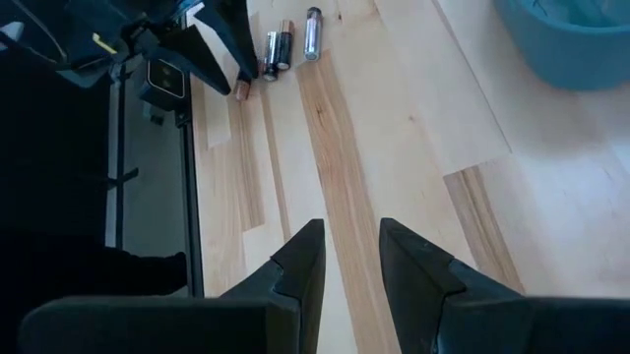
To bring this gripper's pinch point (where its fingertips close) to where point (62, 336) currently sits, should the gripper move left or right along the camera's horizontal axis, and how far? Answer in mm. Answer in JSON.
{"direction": "left", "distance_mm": 40}

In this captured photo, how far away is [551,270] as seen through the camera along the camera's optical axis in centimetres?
17.3

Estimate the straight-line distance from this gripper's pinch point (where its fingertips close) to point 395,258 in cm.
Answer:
2.4

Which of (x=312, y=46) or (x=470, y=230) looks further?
(x=312, y=46)

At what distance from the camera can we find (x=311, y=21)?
30.0 cm

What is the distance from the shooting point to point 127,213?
1.672 meters

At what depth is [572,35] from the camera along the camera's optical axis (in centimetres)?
13.0

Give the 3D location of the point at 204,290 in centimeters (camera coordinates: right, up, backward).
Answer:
(-10.5, -10.3, -29.4)

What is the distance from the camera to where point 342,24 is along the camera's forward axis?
0.292 meters

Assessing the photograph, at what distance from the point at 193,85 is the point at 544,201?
37.1cm

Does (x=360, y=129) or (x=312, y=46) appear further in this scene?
(x=312, y=46)

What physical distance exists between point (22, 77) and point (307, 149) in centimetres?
195.0

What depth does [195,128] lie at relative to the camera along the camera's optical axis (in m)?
0.362

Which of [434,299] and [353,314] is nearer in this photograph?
[434,299]

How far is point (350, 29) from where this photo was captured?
28.6cm

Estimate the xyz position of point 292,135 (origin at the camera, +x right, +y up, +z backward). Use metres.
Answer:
(-0.023, 0.040, -0.288)

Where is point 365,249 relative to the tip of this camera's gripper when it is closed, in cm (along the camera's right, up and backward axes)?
(2.3, -3.1, -11.9)

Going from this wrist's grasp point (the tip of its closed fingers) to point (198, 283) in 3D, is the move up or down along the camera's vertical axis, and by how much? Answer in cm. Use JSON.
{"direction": "down", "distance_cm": 7.9}

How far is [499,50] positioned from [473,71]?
20 millimetres

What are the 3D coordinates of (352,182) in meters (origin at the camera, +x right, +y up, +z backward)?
(0.027, -0.002, -0.247)

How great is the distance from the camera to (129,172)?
5.812 ft

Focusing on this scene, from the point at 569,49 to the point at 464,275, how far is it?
13.6 cm

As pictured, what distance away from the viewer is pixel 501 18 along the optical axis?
22.1 cm

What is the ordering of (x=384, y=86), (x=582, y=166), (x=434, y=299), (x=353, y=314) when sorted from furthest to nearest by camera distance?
(x=384, y=86) > (x=353, y=314) > (x=582, y=166) > (x=434, y=299)

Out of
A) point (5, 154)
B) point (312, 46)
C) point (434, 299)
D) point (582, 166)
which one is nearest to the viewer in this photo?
point (434, 299)

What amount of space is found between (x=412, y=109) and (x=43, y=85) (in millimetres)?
2062

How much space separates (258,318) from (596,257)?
0.664ft
